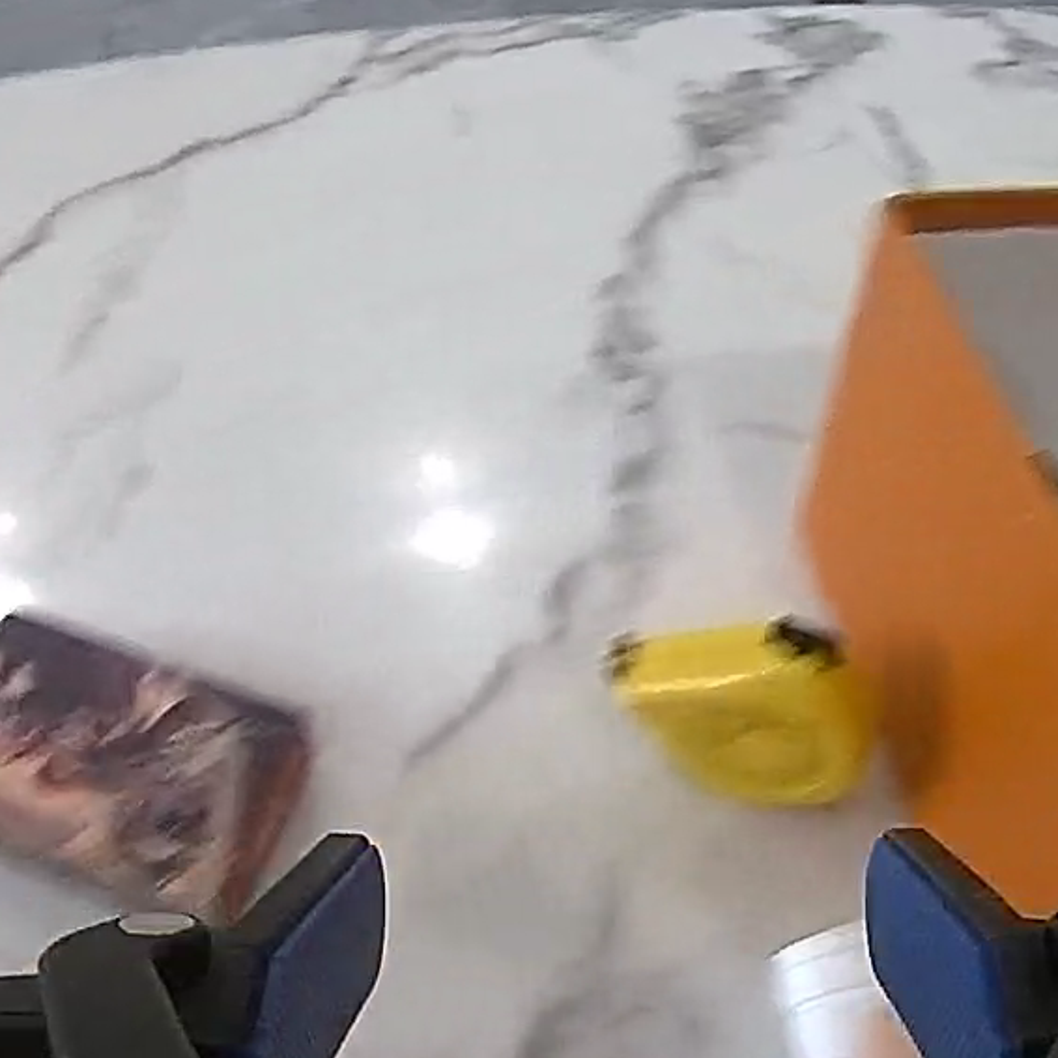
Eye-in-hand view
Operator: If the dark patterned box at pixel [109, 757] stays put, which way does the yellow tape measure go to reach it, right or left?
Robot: left
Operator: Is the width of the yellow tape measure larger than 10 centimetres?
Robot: no
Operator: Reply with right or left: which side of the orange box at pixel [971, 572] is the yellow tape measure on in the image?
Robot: left
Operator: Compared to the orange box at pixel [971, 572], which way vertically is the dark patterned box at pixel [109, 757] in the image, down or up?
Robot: down
